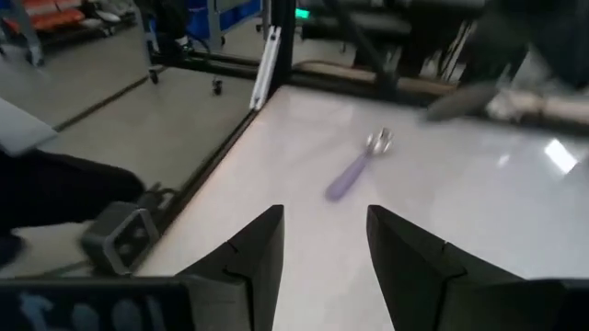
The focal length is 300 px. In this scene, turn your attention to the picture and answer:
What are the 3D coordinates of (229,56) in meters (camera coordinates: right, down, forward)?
(-0.153, -0.246, 0.657)

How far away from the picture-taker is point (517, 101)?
0.572 meters

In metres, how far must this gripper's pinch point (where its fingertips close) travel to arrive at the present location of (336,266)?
0.187

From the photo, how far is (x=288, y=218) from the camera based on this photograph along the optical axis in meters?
0.323

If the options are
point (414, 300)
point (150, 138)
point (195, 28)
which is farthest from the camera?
point (195, 28)

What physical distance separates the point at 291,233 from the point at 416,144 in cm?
27.1

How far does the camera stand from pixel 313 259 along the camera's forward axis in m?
0.283

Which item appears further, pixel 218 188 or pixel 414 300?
pixel 218 188

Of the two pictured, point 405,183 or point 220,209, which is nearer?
point 220,209

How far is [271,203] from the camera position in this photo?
1.109ft

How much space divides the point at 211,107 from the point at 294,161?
207.7 centimetres

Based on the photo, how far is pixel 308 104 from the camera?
551mm

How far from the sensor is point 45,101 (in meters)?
2.178

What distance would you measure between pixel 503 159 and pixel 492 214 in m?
0.147

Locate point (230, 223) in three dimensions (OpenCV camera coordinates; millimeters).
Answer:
(-71, 57, 309)

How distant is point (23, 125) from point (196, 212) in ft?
1.791

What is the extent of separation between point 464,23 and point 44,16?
13.231 feet

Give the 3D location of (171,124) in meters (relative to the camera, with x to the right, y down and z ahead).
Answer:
(-0.881, -0.305, 2.068)

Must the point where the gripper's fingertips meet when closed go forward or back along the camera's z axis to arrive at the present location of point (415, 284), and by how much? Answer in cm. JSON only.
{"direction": "back", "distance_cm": 3.8}

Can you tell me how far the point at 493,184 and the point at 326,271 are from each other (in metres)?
0.283

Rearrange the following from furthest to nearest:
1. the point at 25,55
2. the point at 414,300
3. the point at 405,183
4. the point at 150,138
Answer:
the point at 25,55, the point at 150,138, the point at 405,183, the point at 414,300

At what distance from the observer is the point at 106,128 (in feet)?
6.465

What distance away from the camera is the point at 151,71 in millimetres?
2703

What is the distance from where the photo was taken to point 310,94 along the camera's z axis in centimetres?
58.5

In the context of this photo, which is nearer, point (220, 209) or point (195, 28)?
point (220, 209)

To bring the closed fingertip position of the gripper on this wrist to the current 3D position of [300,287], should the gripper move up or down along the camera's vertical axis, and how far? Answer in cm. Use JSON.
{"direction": "down", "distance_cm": 8.4}

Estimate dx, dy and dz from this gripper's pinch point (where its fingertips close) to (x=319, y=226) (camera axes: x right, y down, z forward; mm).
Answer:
(11, 42, 208)
